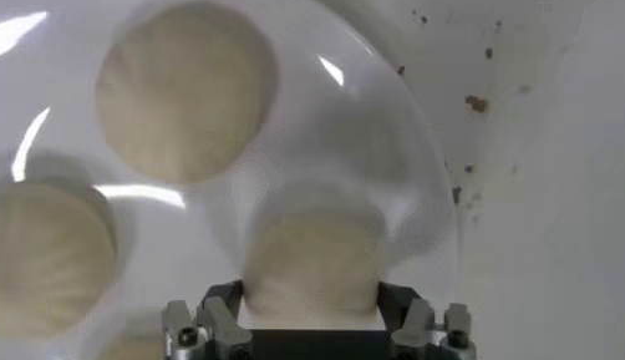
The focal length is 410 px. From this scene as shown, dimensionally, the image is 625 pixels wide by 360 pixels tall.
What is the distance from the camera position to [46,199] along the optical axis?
0.23m

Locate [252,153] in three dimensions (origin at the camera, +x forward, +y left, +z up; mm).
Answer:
(230, 34, 15)

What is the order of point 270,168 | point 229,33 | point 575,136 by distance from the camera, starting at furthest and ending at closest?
point 575,136, point 270,168, point 229,33

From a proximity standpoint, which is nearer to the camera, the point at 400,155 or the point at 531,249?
the point at 400,155

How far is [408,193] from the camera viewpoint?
23.7 centimetres

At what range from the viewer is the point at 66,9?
197 millimetres

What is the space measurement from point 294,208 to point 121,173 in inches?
3.94

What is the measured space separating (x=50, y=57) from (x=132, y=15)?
4.8 cm

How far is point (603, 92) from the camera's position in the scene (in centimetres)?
25.9

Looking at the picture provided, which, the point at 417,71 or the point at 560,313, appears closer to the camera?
the point at 417,71

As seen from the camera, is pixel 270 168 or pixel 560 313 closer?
pixel 270 168

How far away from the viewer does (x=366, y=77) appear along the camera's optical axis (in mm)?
223

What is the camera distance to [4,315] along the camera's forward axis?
0.718 ft

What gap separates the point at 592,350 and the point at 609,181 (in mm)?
115

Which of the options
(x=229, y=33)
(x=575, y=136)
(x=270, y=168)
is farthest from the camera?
(x=575, y=136)

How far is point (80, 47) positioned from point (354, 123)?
0.490ft

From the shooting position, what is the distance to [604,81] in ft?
0.85

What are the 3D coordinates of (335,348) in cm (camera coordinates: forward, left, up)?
(15.4, -0.9, -6.4)

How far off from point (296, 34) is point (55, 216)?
17.1 centimetres

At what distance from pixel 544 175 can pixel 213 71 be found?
20.8cm

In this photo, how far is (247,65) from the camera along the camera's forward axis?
0.693 feet

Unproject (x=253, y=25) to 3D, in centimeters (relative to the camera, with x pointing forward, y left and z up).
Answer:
(21.3, 3.1, 8.0)

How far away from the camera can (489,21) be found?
0.24m
